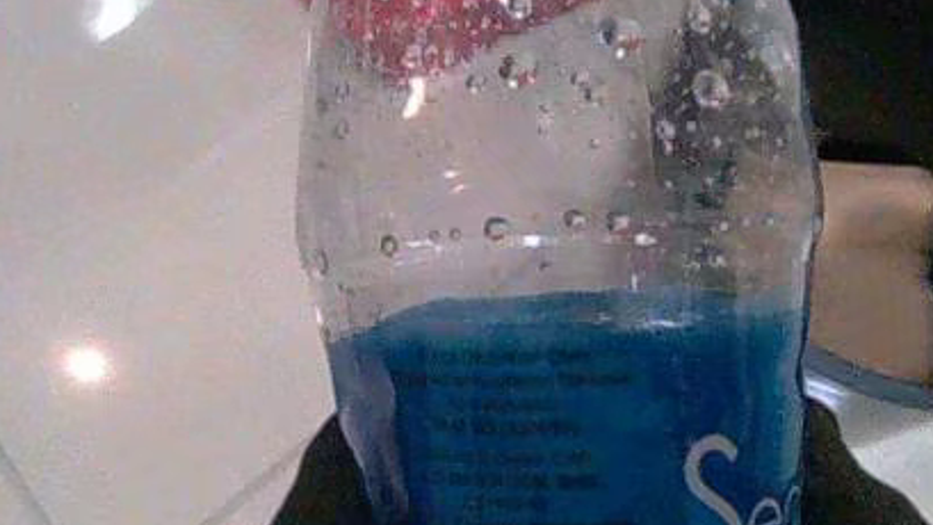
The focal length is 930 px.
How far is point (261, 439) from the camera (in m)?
0.670
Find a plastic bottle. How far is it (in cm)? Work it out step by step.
Pixel: (569, 453)
Opposite edges: (338, 394), (799, 394)
Apparent size = 799 - 338 = 461 px
Physical size: about 3.6 cm
Depth = focal length * physical size / apparent size = 930 * 3.6 / 461 = 7.3 cm
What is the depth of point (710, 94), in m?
0.072
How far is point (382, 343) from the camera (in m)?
0.071
